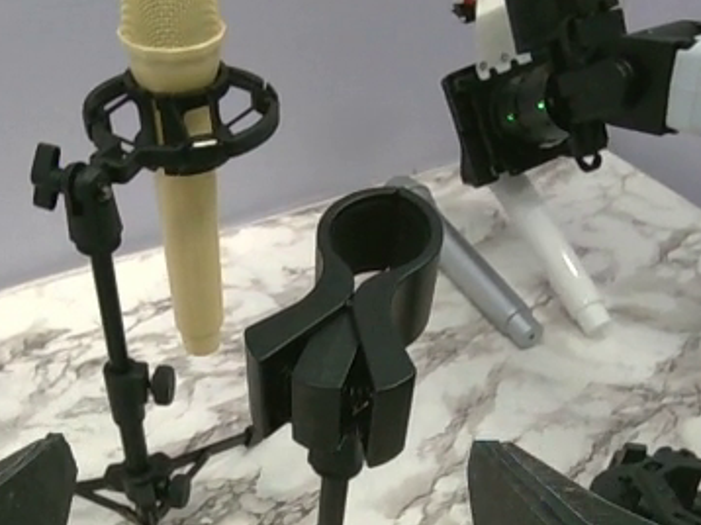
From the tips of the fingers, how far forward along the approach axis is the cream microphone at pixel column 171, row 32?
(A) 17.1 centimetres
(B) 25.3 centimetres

(B)

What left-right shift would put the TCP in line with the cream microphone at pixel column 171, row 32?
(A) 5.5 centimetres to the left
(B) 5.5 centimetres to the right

(A)

